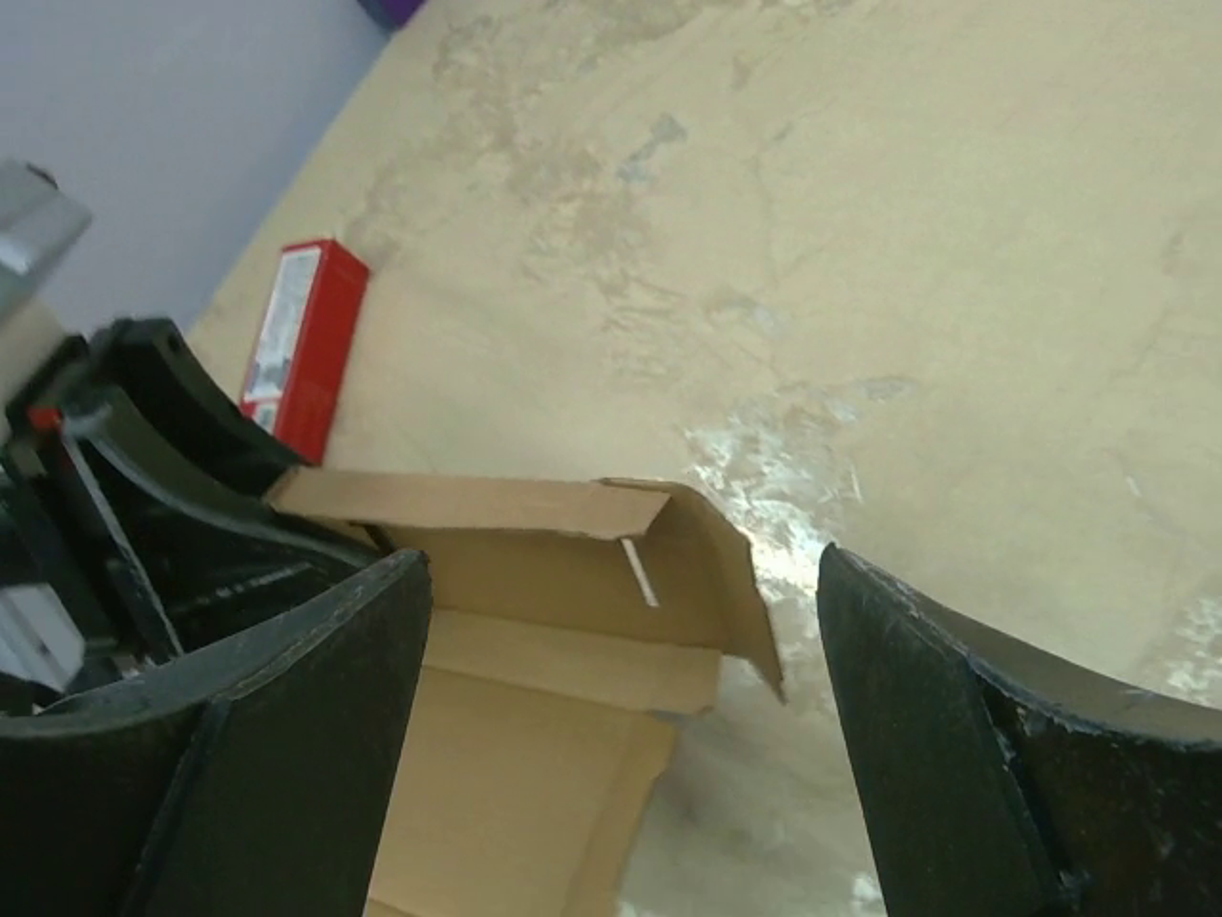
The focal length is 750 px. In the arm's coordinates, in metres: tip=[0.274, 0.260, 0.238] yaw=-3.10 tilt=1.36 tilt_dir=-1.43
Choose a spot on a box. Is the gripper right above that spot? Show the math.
Box: pixel (592, 602)
Spot straight below the gripper: (766, 668)
Offset right in the image ≈ -0.053 m
Offset up in the image ≈ 0.022 m
Image right, in the arm's axes = (cos(yaw), sin(yaw)) = (cos(-3.10), sin(-3.10)) = (-0.999, -0.042)
Image up, in the arm's axes = (-sin(yaw), cos(yaw)) = (0.042, -0.999)
Move = offset right × image right + offset up × image up = -0.053 × (-0.999, -0.042) + 0.022 × (0.042, -0.999) = (0.054, -0.020) m
Target = tip + move = (0.274, 0.260) + (0.054, -0.020) = (0.328, 0.240) m
Distance to move = √(0.054² + (-0.020)²) = 0.058 m
Lined up (within 0.02 m)? 0.058 ≥ 0.02, so no
